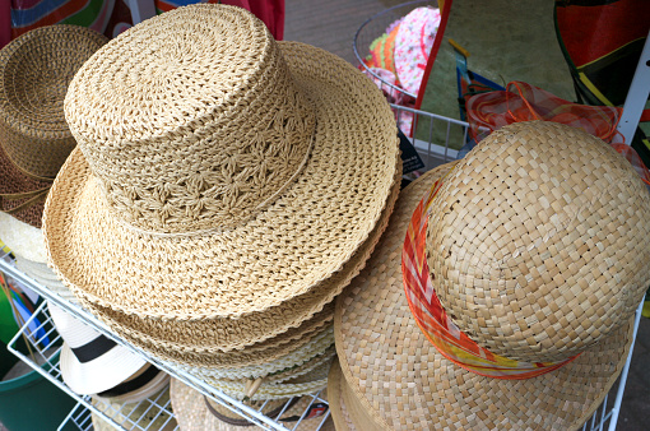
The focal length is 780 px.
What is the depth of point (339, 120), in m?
0.827
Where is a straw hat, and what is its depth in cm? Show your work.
Position in the image: (213, 191)
Opposite edges: (47, 242), (386, 105)
Size in pixels = sqrt((386 - 47)^2 + (242 - 105)^2) = 366 px
Actual size: about 35.0 cm
Distance = focal length * actual size / size in pixels = 780 * 35.0 / 366 = 74.6 cm
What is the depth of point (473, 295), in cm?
54.9
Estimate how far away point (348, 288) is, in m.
0.754
